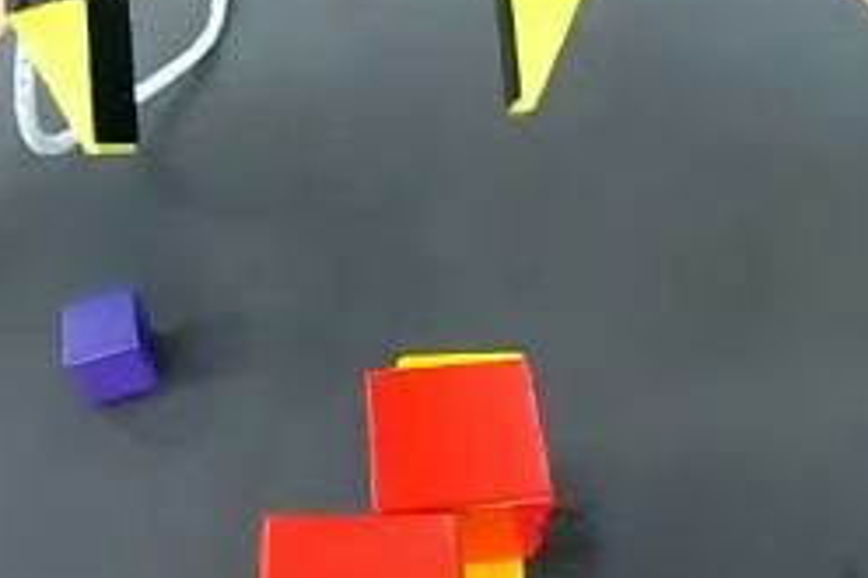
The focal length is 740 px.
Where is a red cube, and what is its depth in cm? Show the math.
Pixel: (456, 439)
Opposite edges: (374, 469), (545, 456)
Apparent size = √((545 - 374)² + (469 - 456)²) = 171 px
True size ≈ 2.9 cm
Distance = focal length × true size / apparent size = 740 × 2.9 / 171 = 12.5 cm
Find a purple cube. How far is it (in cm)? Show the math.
Pixel: (106, 341)
Opposite edges: (92, 299), (120, 401)
Apparent size = √((120 - 92)² + (401 - 299)²) = 106 px
True size ≈ 4.0 cm
Distance = focal length × true size / apparent size = 740 × 4.0 / 106 = 27.9 cm
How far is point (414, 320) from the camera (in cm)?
29.3
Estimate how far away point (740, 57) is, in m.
0.40
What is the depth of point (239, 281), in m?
0.31
